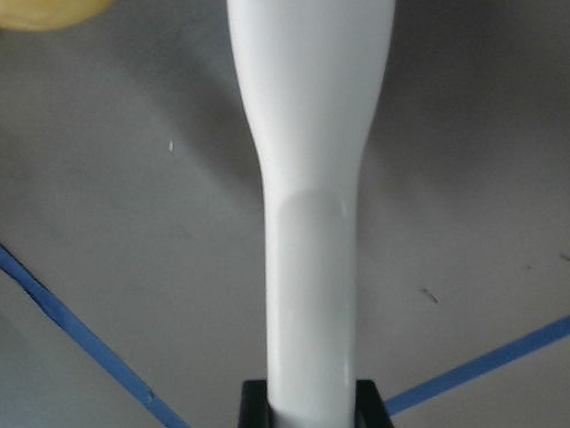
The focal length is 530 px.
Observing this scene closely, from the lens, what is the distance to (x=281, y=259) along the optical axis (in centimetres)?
12.7

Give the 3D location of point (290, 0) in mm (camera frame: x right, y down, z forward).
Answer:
(1, -46, 113)

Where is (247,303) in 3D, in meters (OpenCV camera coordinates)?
(-0.016, 0.038, 0.224)

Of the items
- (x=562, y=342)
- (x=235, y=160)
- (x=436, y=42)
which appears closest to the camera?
(x=436, y=42)

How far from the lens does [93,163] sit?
0.197 metres

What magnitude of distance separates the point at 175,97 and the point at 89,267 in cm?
8.4

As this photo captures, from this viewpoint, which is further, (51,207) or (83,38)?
(51,207)

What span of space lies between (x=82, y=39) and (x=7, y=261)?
10.3cm

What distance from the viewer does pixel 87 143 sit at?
7.60 inches

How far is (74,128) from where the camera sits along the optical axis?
19.0 centimetres

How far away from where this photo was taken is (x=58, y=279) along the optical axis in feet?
0.729

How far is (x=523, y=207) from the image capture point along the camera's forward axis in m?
0.199

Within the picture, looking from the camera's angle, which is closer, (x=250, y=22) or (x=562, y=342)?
(x=250, y=22)

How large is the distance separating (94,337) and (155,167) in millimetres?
91

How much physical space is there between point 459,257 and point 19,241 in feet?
0.583

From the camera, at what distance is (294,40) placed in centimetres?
11.5

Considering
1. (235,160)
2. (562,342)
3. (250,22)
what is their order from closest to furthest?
1. (250,22)
2. (235,160)
3. (562,342)

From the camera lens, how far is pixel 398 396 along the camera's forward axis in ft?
0.800

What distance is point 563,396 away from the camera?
0.781ft

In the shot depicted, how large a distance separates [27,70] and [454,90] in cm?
14.6

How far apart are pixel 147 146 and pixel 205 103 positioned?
1.08 inches

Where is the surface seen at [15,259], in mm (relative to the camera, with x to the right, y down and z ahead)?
(-113, 19, 219)
